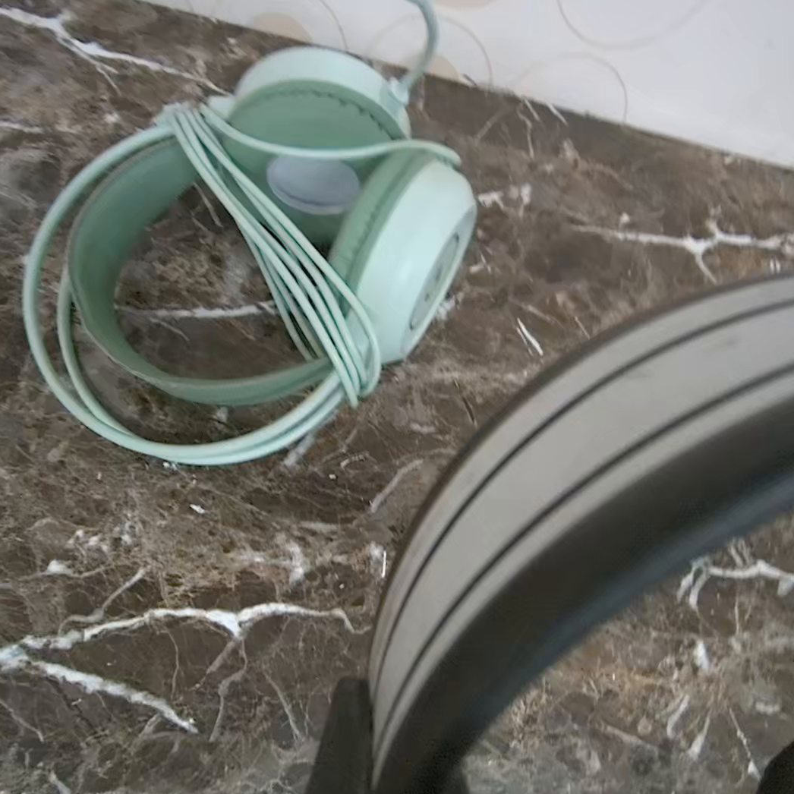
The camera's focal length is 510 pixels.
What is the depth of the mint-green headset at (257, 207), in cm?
25.0
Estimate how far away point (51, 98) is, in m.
0.322
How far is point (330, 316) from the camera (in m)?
0.234
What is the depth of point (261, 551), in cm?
27.0
